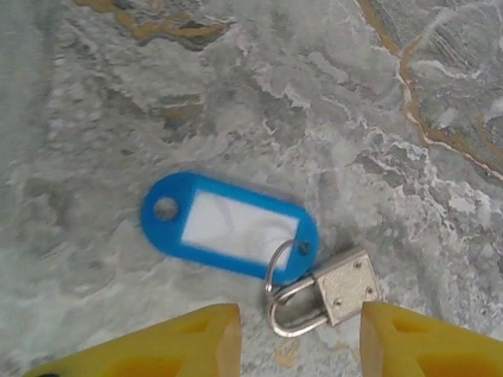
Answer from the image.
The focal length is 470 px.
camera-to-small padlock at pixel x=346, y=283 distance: 13 centimeters
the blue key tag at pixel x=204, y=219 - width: 2 centimeters
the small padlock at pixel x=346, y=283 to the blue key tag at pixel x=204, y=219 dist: 4 centimeters
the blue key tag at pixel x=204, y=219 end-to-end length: 5 centimeters
